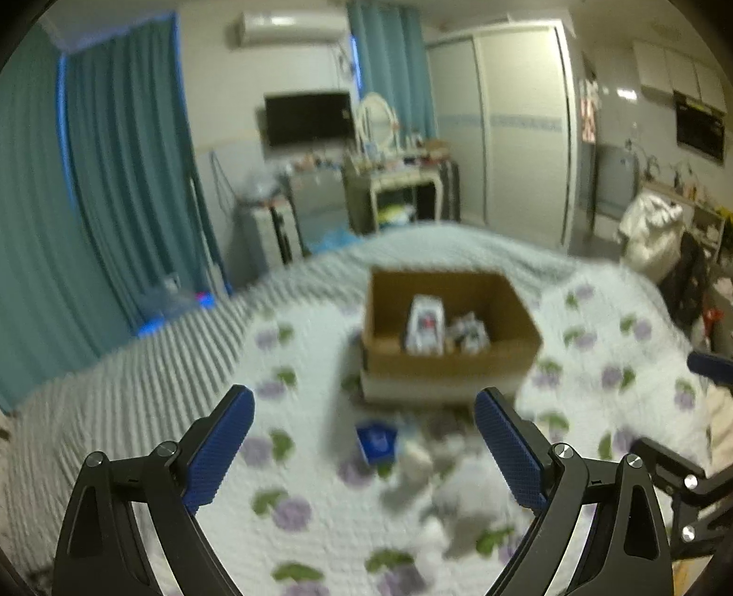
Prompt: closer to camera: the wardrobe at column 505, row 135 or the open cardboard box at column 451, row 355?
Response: open cardboard box

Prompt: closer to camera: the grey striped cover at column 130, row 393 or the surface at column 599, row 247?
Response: grey striped cover at column 130, row 393

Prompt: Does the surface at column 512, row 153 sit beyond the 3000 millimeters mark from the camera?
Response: No.

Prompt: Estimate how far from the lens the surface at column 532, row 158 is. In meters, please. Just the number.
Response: 1.871

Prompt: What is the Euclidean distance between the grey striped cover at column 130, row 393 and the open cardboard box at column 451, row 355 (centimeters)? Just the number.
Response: 49.8

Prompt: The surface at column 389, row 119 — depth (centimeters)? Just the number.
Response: 221.9

